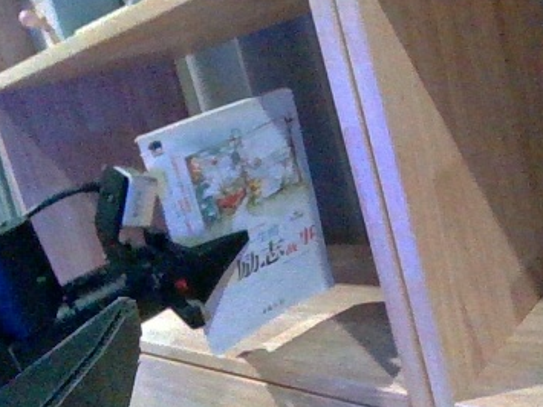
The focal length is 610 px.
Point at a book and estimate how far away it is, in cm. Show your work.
Location: (240, 216)
Endpoints: (211, 111), (283, 309)
Size in pixels = sqrt((283 - 211)^2 + (309 - 111)^2) = 211 px
Physical size: about 18.1 cm
Depth = focal length * physical size / size in pixels = 610 * 18.1 / 211 = 52.3 cm
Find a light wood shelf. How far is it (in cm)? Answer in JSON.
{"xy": [425, 270], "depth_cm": 40.7}
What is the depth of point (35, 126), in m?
0.784
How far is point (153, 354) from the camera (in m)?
0.677
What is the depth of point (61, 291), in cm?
41.0
